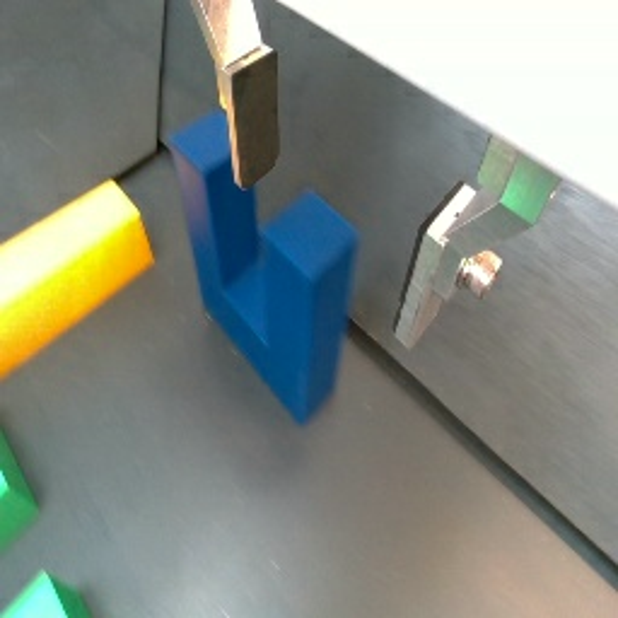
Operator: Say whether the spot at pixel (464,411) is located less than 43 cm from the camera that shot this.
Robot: Yep.
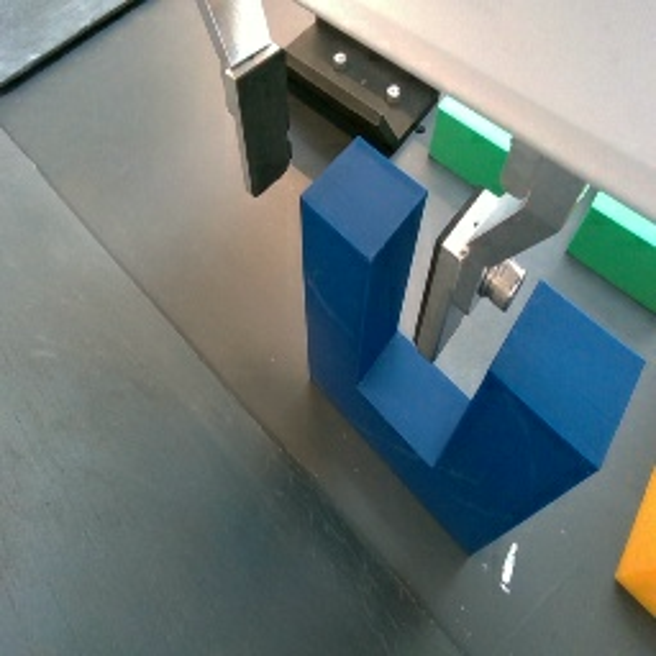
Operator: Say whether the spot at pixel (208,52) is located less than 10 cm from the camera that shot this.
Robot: Nope.
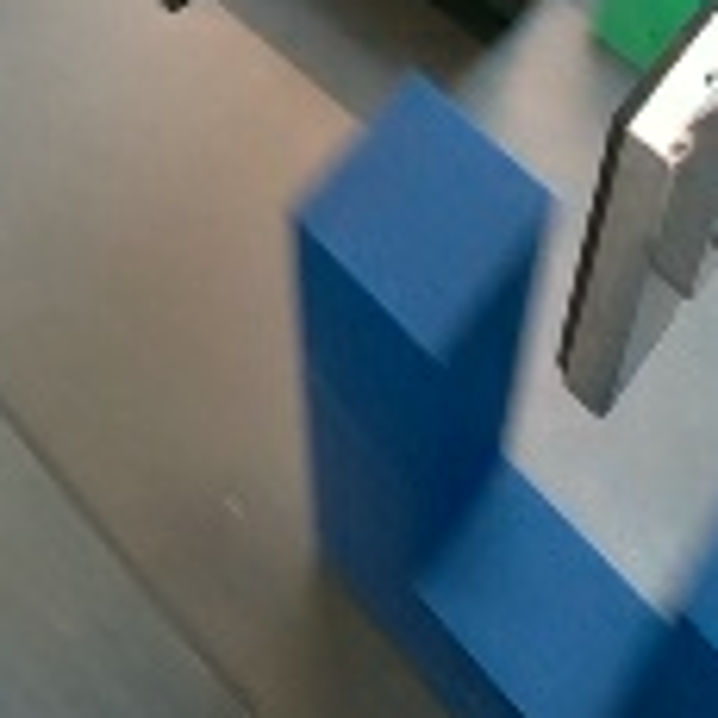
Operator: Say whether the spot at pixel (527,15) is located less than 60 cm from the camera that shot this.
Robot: Yep.
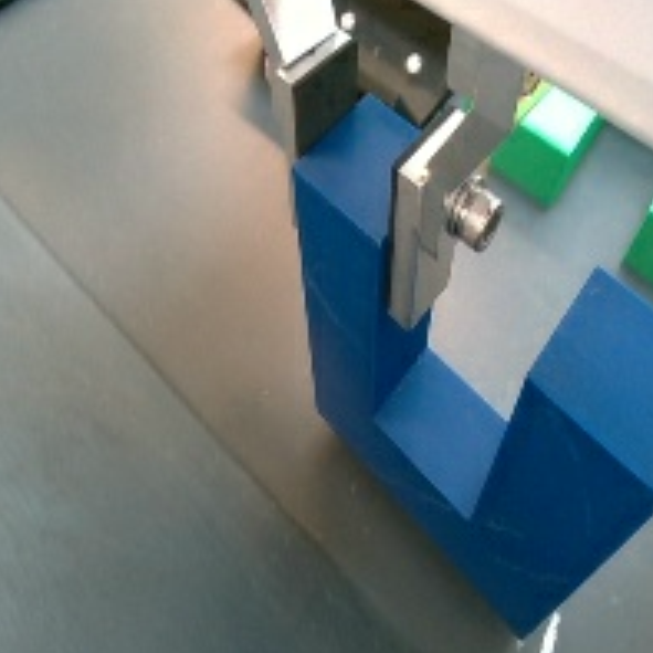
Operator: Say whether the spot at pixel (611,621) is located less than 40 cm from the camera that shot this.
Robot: Yep.
